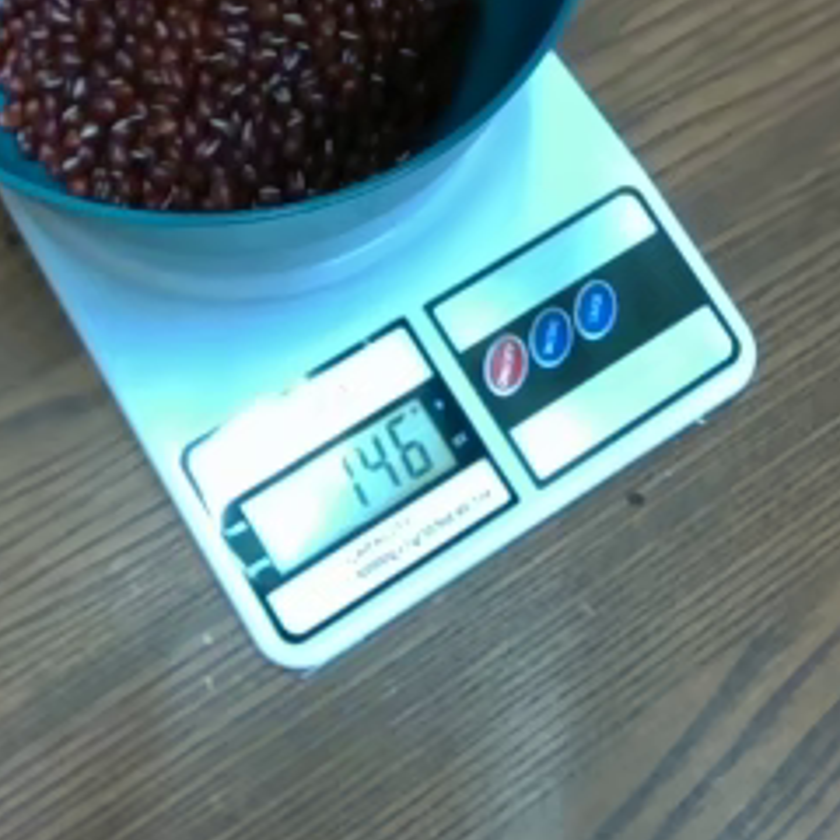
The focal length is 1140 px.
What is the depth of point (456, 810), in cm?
27.8
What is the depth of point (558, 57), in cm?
34.8
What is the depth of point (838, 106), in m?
0.345
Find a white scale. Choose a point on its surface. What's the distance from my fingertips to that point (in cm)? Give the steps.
Where the fingertips would meet: pixel (390, 693), depth ≈ 9.5 cm
White scale: pixel (390, 390), depth ≈ 29.4 cm
Ahead = object depth - fingertip depth = 29.4 - 9.5 = 19.9 cm
Right of the fingertips ≈ -0.2 cm
Down from the fingertips ≈ -0.8 cm
Total distance = sqrt(ahead^2 + right^2 + down^2) = sqrt(19.9^2 + (-0.2)^2 + (-0.8)^2) = 19.9 cm
